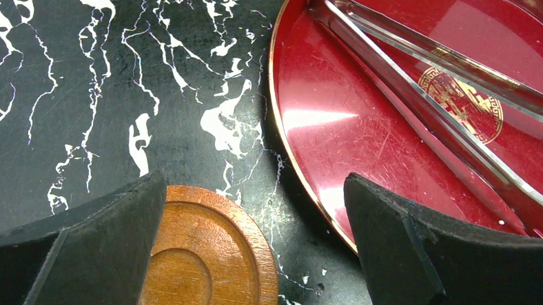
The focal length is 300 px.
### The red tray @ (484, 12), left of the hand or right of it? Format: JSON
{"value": "right"}

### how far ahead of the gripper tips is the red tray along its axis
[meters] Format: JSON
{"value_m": 0.180}

